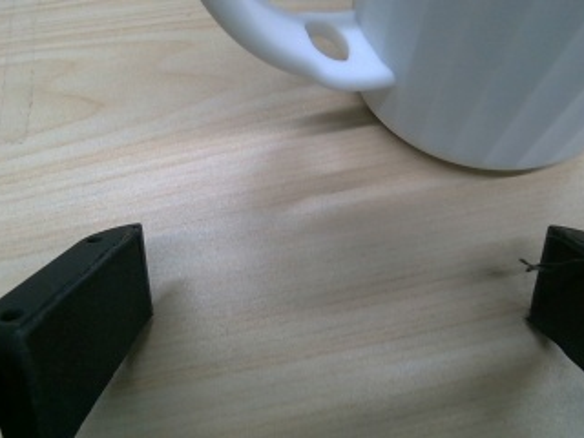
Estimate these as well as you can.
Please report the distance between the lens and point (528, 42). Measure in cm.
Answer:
7.1 cm
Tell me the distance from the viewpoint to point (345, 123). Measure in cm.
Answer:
12.4 cm
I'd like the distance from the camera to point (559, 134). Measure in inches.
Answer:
3.6 in
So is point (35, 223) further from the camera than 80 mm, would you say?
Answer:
Yes
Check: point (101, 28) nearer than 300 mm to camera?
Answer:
Yes
